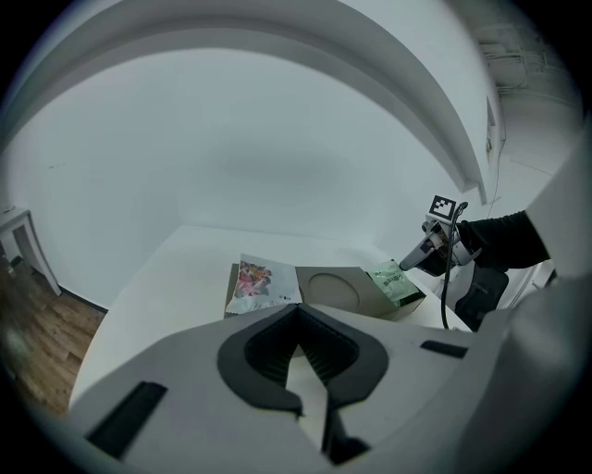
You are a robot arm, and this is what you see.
shallower of the surface at (340,270) and the pink packet at (261,283): the pink packet at (261,283)
deeper object, the surface at (188,202) vs the surface at (369,183): the surface at (369,183)
the surface at (279,149) depth value: 37.1 centimeters
nearer of the surface at (295,178) and the surface at (328,328): the surface at (328,328)
distance from camera to the surface at (206,275): 24.3 centimeters
d(the surface at (340,270), the surface at (206,275)): 26.0 centimeters
